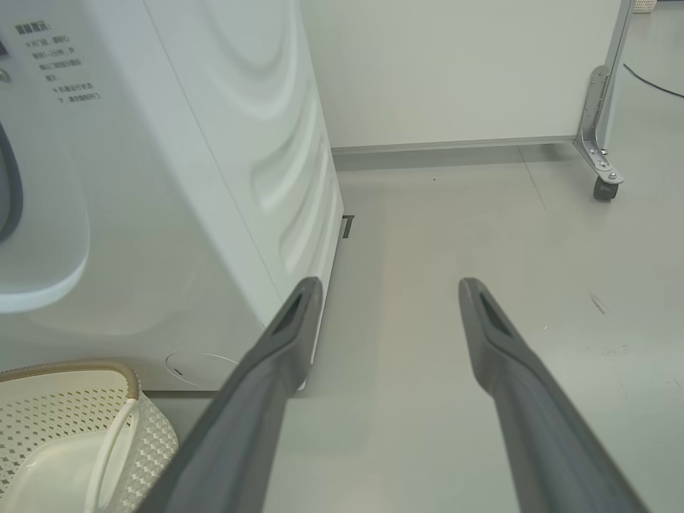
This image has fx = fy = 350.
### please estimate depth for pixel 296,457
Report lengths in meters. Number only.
0.449

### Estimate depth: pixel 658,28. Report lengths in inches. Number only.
66.5

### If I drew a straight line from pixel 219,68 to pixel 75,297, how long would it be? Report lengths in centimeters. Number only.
26.3

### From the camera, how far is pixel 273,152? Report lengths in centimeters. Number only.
44.1

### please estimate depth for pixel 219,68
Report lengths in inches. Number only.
12.8

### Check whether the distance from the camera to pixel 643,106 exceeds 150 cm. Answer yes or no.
No.

